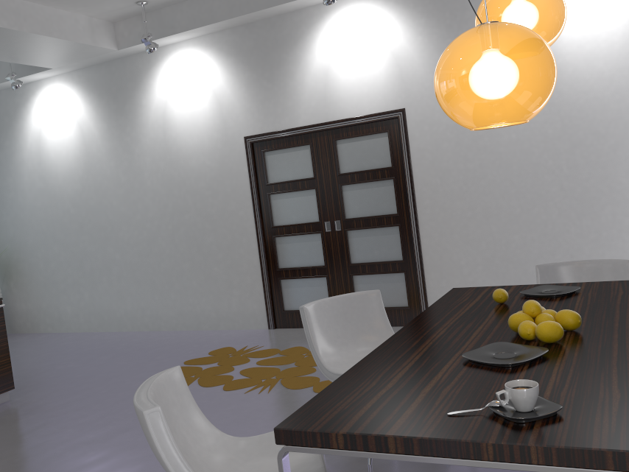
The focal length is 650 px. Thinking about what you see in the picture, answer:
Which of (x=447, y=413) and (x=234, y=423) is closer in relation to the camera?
(x=447, y=413)

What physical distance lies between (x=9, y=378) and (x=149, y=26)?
380cm

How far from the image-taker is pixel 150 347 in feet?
22.2

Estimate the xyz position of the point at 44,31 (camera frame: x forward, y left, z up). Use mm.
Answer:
(6129, 2590, 1965)

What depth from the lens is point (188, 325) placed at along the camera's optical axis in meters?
7.42

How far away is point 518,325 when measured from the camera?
2.41 metres

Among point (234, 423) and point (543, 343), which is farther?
point (234, 423)

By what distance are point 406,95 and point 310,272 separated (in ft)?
6.58

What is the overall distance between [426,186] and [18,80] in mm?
4833

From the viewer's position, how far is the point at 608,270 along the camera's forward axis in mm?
3798

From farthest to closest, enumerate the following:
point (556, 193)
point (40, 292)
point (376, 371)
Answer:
point (40, 292)
point (556, 193)
point (376, 371)

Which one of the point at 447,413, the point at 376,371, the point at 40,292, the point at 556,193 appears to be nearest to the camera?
the point at 447,413

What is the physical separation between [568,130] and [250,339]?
3519 mm

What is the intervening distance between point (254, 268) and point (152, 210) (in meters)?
1.48

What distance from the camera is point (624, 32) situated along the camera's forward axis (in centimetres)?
525

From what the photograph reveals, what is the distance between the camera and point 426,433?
1.61m

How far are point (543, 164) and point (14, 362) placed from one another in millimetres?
5597

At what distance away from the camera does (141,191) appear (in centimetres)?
750

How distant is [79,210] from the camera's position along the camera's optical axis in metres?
7.95

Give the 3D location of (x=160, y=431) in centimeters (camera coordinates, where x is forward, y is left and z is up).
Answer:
(202, 47, -60)

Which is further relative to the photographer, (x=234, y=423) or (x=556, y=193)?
(x=556, y=193)

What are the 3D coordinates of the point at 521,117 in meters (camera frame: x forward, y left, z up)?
(1.92, -0.60, 0.35)

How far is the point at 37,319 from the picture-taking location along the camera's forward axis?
27.8 ft
